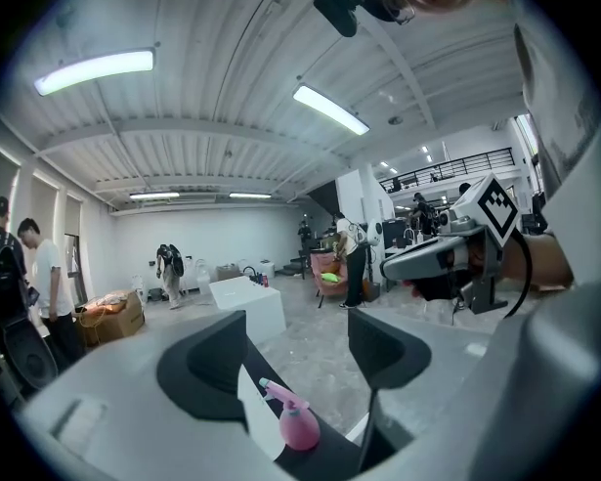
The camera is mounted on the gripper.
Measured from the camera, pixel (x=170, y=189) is 113.6 inches away.
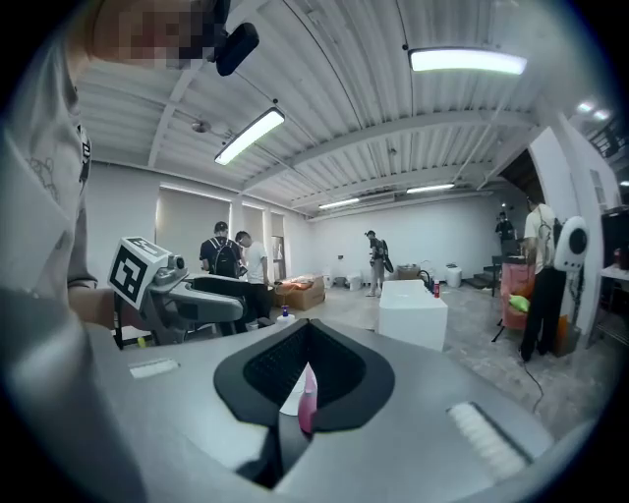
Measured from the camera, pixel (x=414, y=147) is 78.3 inches away.
